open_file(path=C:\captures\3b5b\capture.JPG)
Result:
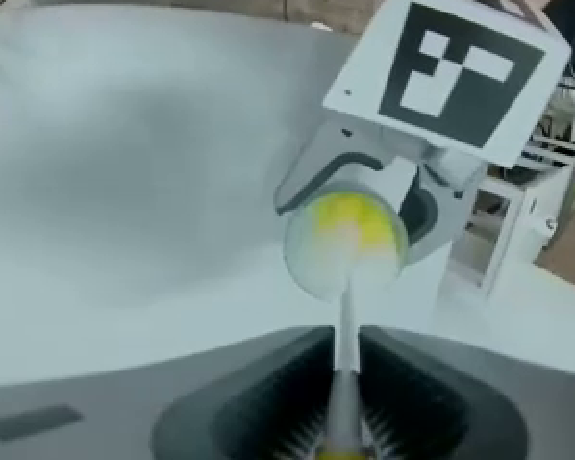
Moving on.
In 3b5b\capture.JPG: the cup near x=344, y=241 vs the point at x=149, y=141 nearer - The cup near x=344, y=241.
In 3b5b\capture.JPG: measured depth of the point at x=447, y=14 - 6.9cm.
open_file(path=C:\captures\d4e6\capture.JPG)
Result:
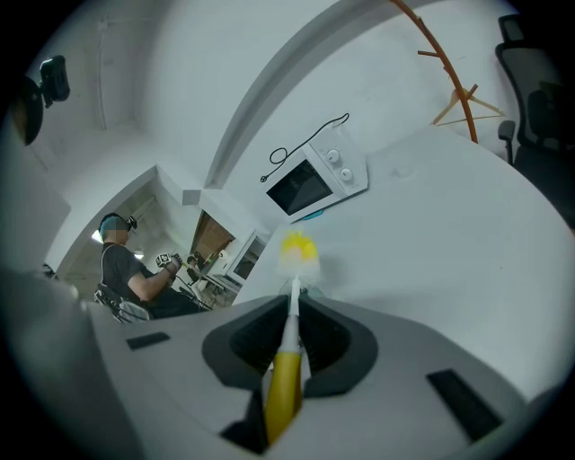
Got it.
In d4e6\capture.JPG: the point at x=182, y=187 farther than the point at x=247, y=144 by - 23.1cm.
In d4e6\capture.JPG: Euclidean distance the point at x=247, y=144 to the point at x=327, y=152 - 84.9cm.
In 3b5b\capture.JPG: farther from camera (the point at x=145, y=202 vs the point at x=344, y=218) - The point at x=145, y=202.
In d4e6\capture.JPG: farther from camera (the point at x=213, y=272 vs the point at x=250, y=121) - The point at x=213, y=272.
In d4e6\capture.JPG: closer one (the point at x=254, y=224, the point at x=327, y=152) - The point at x=327, y=152.
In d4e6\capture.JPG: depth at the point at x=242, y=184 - 128.3cm.
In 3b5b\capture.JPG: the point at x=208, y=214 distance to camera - 29.2cm.
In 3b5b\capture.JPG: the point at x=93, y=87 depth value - 19.4cm.
